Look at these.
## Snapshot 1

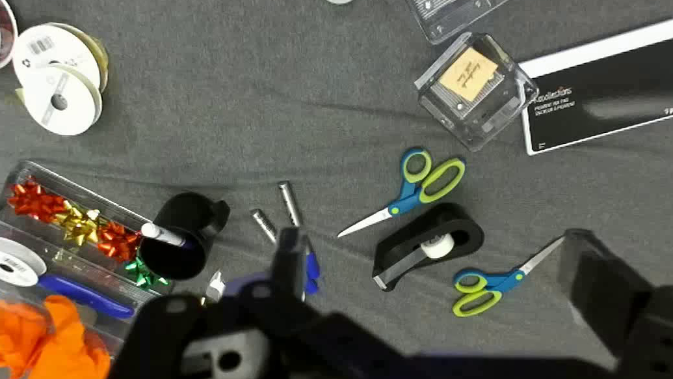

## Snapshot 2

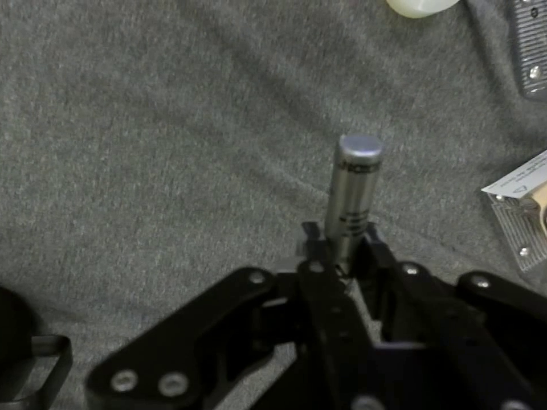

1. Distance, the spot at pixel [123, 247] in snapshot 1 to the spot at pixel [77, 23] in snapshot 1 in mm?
297 mm.
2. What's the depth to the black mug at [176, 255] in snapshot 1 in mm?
637 mm.
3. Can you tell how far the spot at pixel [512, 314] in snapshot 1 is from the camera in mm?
791 mm.
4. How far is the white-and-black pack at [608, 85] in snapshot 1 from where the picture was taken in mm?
598 mm.
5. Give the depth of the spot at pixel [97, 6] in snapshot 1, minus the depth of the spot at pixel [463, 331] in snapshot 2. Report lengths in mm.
469 mm.
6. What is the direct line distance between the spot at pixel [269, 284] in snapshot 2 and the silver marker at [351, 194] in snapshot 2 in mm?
47 mm.
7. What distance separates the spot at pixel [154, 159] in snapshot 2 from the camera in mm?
274 mm.
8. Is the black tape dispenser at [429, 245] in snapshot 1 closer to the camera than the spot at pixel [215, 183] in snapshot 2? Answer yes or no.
No.
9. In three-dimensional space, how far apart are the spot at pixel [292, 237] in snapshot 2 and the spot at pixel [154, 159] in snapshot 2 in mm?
108 mm.
